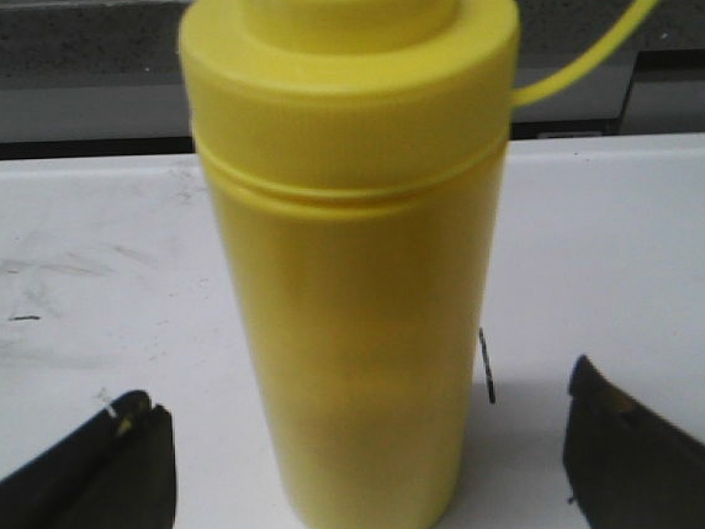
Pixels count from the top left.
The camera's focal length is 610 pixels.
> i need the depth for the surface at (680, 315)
approximately 26.8cm
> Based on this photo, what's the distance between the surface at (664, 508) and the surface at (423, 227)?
approximately 5.5cm
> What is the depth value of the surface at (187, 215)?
approximately 33.4cm
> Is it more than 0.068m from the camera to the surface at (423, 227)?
yep
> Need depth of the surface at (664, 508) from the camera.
approximately 8.2cm
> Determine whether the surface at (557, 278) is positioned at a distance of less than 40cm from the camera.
yep
